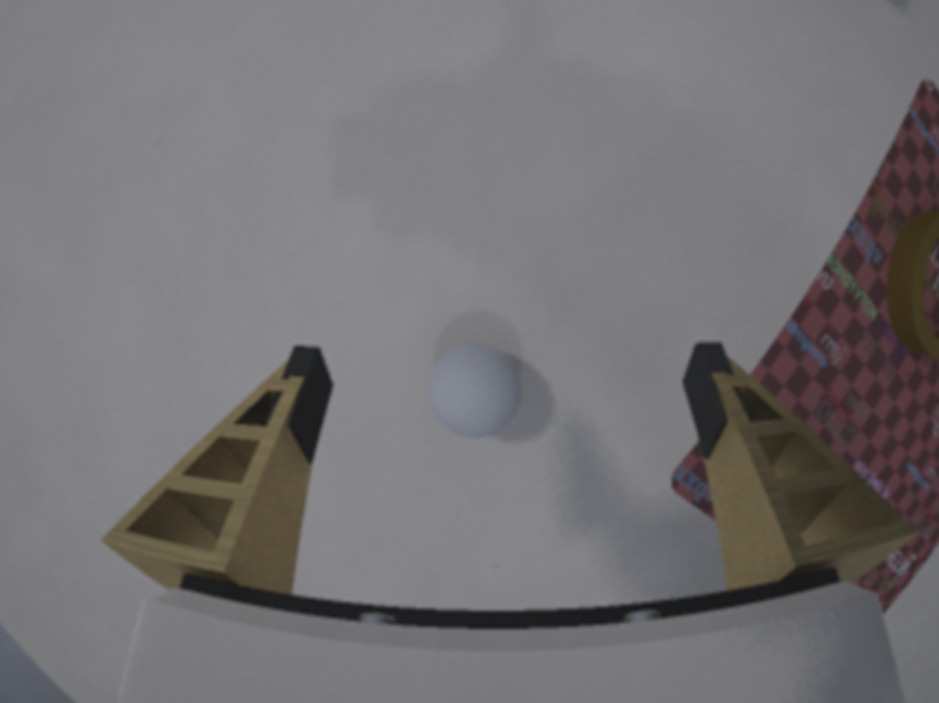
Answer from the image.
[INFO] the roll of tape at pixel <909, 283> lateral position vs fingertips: Right 0.246 metres.
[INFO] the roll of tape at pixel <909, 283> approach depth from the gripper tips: 0.113 metres.
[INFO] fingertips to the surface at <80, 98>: 0.305 metres.
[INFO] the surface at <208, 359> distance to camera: 0.238 metres.
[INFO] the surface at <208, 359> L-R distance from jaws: Left 0.158 metres.
